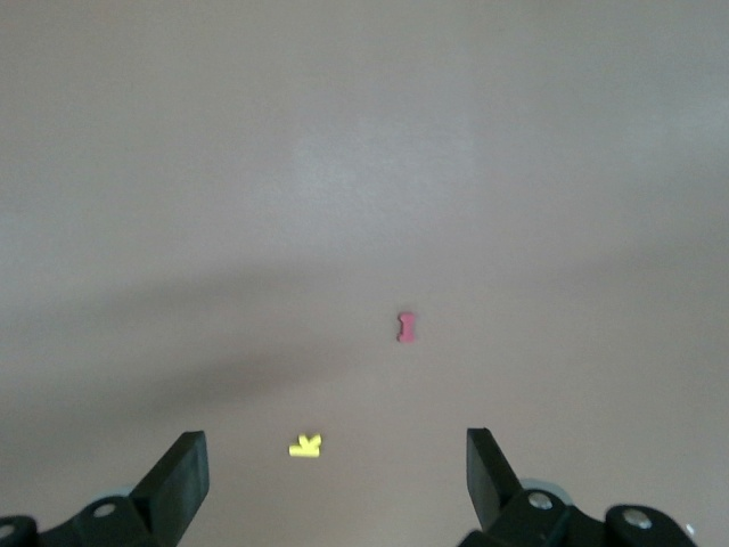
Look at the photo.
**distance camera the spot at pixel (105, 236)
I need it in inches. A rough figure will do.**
17

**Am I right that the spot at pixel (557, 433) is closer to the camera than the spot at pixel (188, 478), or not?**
No.

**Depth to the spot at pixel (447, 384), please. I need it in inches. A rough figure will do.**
20

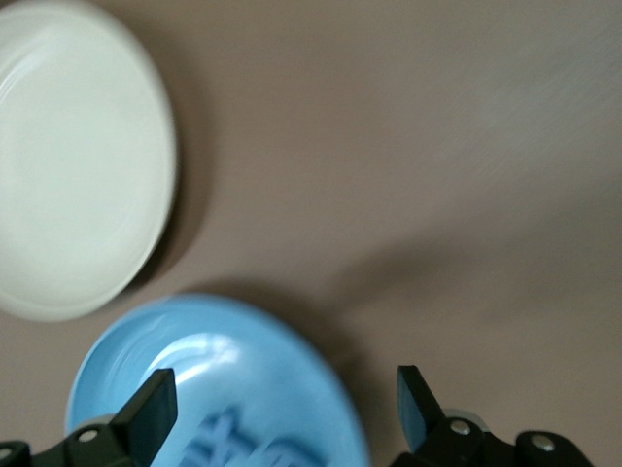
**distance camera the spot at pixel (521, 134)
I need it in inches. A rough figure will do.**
8

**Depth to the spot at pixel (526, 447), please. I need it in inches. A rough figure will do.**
4

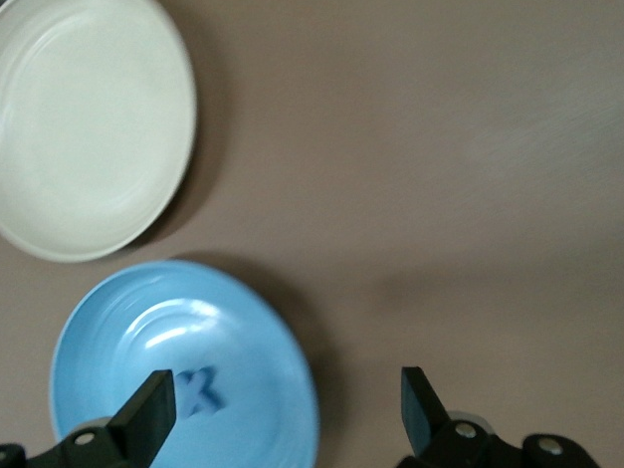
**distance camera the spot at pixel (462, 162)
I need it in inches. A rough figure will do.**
9

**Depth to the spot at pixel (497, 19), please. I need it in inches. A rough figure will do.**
9

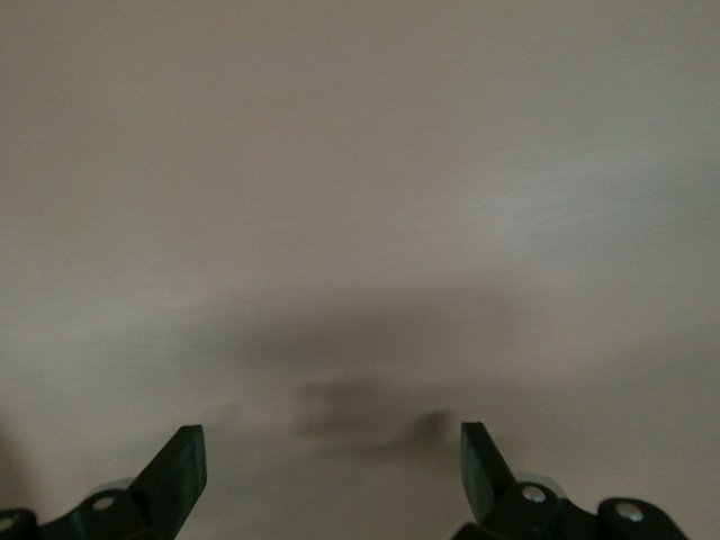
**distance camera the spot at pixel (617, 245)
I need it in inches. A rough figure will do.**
6

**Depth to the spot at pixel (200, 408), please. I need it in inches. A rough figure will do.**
7

